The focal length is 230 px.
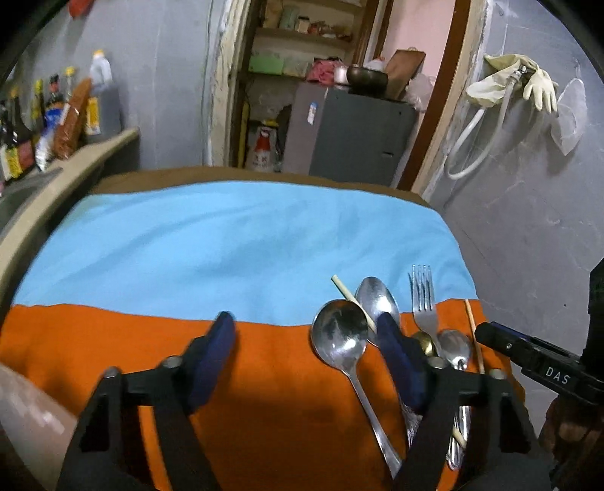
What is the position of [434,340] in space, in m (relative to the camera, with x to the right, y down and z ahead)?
(0.108, 0.071, 0.160)

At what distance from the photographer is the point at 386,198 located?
267 mm

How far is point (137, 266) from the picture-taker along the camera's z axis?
141 mm

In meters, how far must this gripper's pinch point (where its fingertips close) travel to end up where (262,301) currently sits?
0.038

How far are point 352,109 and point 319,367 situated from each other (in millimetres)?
1001

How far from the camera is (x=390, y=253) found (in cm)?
21.5

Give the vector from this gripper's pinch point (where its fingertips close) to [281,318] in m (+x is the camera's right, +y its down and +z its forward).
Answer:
(-0.014, 0.008, 0.021)

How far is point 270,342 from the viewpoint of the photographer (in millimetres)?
138

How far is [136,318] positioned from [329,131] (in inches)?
38.74

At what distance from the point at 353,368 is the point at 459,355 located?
96 millimetres

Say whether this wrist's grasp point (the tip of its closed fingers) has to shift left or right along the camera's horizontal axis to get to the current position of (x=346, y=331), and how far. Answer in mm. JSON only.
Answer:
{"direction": "right", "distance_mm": 27}

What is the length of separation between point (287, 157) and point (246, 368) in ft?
4.504

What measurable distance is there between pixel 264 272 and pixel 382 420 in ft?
0.439

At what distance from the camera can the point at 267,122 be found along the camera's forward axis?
4.826ft

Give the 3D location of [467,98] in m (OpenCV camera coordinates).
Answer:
(0.496, -0.473, 0.444)

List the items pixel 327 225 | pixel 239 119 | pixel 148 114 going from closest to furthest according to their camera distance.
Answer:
pixel 327 225
pixel 148 114
pixel 239 119

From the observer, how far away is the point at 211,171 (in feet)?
0.792

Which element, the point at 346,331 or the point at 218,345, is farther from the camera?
the point at 346,331

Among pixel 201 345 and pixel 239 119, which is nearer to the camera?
pixel 201 345

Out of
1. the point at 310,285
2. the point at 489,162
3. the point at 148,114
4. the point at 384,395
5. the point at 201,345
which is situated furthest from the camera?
the point at 489,162

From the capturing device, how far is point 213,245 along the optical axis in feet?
0.558

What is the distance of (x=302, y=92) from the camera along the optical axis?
3.291 feet

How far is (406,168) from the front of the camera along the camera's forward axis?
82.1cm

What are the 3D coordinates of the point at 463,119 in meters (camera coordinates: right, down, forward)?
(0.537, -0.454, 0.543)

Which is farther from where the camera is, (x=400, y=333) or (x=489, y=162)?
(x=489, y=162)

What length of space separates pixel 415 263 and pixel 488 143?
66.7 centimetres

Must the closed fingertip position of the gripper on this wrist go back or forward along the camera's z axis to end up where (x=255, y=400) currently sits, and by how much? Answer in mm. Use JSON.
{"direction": "back", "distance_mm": 21}
